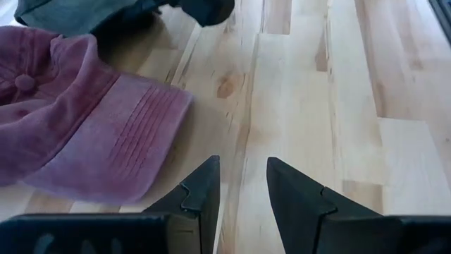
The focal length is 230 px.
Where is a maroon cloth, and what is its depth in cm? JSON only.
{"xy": [91, 117], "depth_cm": 18.6}
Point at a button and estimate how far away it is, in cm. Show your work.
Pixel: (24, 82)
Edges: (19, 89), (31, 77)
Span in the image = √((31 − 19)² + (89 − 77)²) = 17 px
True span ≈ 1.6 cm
Distance = focal length × true span ÷ span in the image = 230 × 1.6 ÷ 17 = 21.6 cm
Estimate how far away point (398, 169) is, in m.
0.191
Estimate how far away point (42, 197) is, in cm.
20.2
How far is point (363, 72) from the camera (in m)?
0.251
